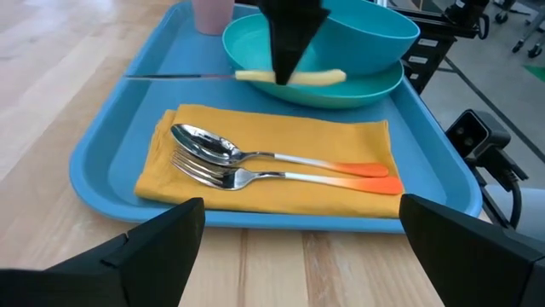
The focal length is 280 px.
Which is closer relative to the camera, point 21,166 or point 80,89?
point 21,166

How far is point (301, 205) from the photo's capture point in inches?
9.11

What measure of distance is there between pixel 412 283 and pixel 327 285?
6.8 cm

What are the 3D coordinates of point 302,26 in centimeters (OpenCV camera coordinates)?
(2.4, -10.9, 22.9)

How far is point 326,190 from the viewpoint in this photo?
24.5 cm

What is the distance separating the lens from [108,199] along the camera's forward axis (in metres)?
0.200

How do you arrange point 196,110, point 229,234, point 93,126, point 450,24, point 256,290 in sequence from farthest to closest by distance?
point 450,24, point 196,110, point 93,126, point 229,234, point 256,290

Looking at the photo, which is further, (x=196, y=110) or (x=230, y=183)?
(x=196, y=110)

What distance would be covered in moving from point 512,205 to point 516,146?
7.614 feet

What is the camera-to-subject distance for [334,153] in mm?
281

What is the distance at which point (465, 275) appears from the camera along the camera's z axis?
7.5cm

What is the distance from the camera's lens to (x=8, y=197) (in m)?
0.211

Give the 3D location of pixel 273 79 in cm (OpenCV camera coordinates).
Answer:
(-0.1, -7.4, 26.7)

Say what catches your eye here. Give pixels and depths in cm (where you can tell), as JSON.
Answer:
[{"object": "teal bowl", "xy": [341, 34], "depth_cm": 30.9}, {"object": "fork", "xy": [204, 170], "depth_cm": 23.5}, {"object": "teal plate", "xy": [374, 89]}, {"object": "pink cup", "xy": [213, 13], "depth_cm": 42.8}, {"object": "spoon", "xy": [204, 140], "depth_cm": 24.8}, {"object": "orange-yellow napkin", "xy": [281, 184], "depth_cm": 24.3}]

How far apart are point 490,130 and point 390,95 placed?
142 mm

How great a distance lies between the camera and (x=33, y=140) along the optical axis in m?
0.252

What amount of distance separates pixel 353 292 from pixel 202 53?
36.5 centimetres

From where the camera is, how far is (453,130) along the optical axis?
1.038ft
